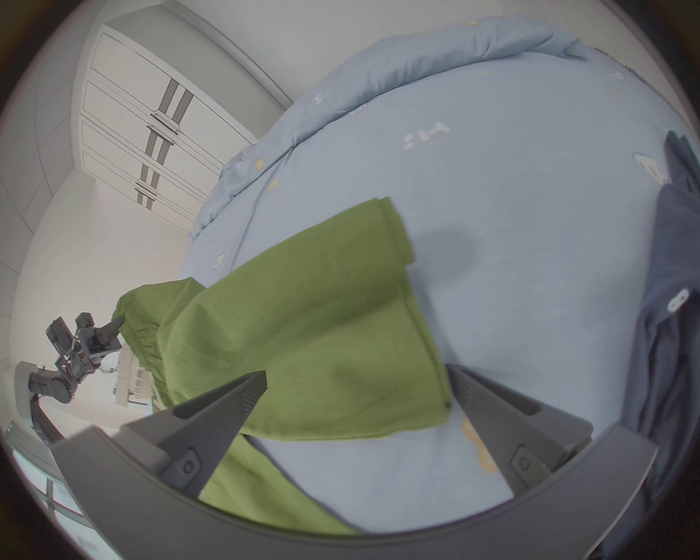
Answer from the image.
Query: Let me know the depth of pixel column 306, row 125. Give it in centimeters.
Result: It's roughly 35.8 centimeters from the lens.
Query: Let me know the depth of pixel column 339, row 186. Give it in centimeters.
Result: It's roughly 19.5 centimeters from the lens.
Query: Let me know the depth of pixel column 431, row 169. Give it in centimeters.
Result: It's roughly 13.3 centimeters from the lens.
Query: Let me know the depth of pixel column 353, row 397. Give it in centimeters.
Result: It's roughly 8.8 centimeters from the lens.
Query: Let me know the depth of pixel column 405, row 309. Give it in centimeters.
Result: It's roughly 9.4 centimeters from the lens.
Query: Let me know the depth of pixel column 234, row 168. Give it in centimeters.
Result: It's roughly 56.5 centimeters from the lens.
